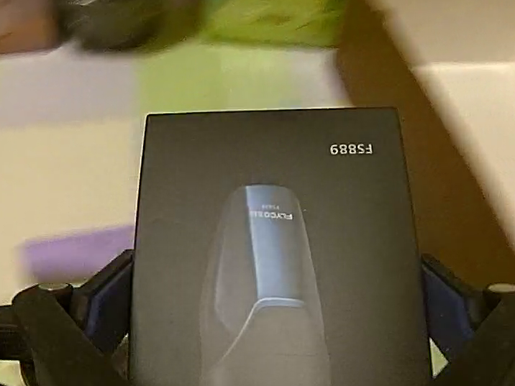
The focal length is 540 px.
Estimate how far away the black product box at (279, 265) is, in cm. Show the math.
Actual span ≈ 7.4 cm
Opposite edges: (134, 265), (419, 265)
Span in the image = 419 - 134 = 285 px
Depth = focal length · actual span / span in the image = 540 · 7.4 / 285 = 14.0 cm
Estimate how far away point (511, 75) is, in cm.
59.0
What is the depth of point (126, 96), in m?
0.47
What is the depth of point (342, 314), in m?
0.13
